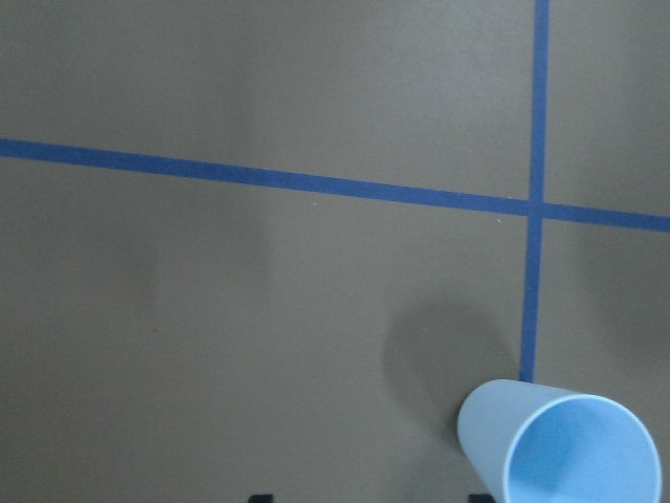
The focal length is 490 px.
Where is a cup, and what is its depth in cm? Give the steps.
Pixel: (599, 450)
Edge pixels: (460, 441), (652, 441)
Size in the image = 652 − 460 = 192 px
True size ≈ 9.6 cm
Depth = focal length × true size / size in the image = 490 × 9.6 / 192 = 24.5 cm
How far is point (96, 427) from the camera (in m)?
0.273
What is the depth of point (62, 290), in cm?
27.3
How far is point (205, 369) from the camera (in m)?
0.281
